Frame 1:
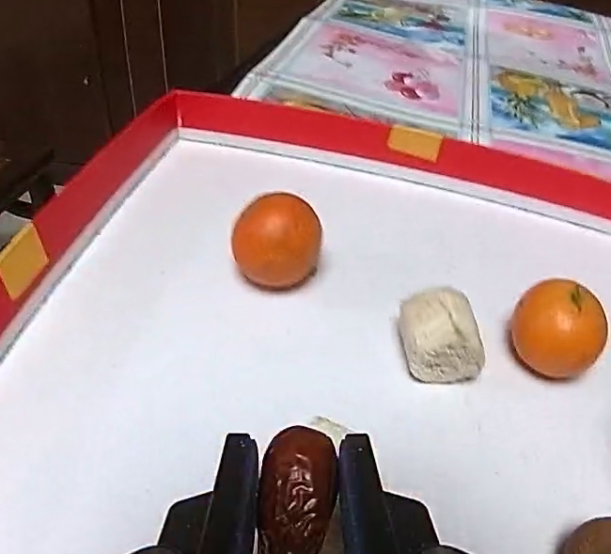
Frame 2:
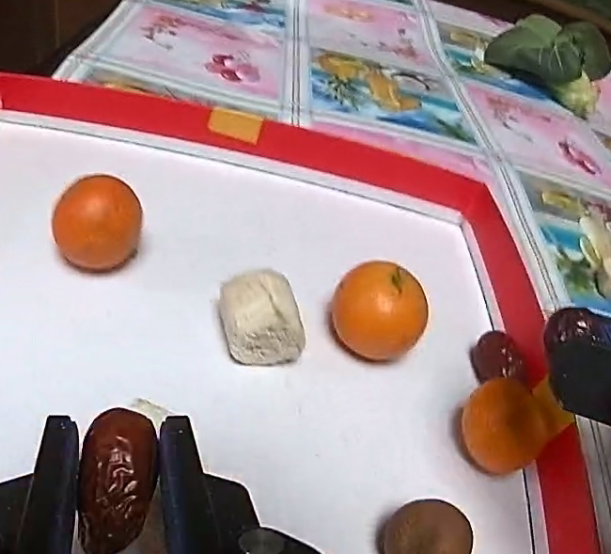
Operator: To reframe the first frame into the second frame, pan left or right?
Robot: Right
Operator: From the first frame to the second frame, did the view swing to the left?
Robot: No
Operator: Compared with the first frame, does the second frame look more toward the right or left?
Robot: Right
